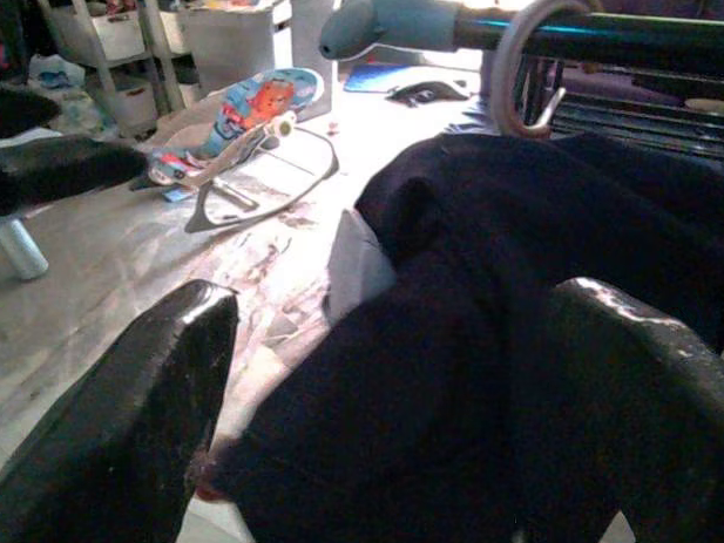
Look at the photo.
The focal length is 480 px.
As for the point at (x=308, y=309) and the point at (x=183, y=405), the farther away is the point at (x=308, y=309).
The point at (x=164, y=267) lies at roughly 51 inches from the camera.
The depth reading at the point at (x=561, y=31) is 8 inches.
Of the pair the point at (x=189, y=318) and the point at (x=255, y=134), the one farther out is the point at (x=255, y=134).
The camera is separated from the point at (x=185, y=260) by 52 inches.
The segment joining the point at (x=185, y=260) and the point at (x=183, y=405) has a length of 53 inches.
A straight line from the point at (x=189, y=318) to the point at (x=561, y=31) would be 8 inches long.
